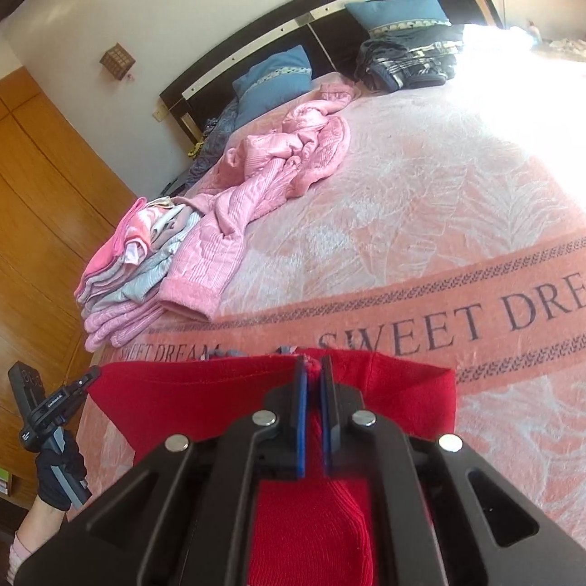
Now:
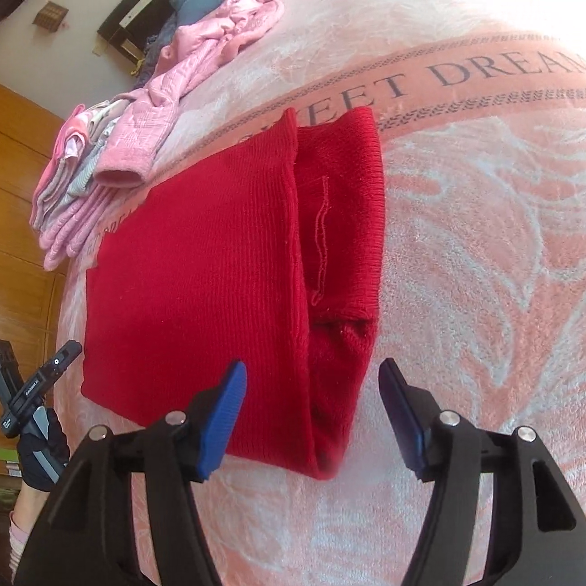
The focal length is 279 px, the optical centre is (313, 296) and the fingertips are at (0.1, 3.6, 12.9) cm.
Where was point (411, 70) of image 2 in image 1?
[487, 300]
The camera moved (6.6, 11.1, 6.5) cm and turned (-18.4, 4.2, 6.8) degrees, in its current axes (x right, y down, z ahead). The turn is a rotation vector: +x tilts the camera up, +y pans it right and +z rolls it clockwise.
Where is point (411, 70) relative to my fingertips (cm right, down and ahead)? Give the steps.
Match in image 1: (487, 300)
Lens distortion: too large to triangulate
Estimated depth ≈ 17.9 cm
Right of the camera ≈ 8.9 cm
Down from the camera ≈ -20.5 cm
From the fingertips = (right, down, depth) - fingertips = (8.9, -20.5, 17.9) - (0.1, 3.6, 12.9) = (8.8, -24.1, 5.0) cm
Between the fingers? no
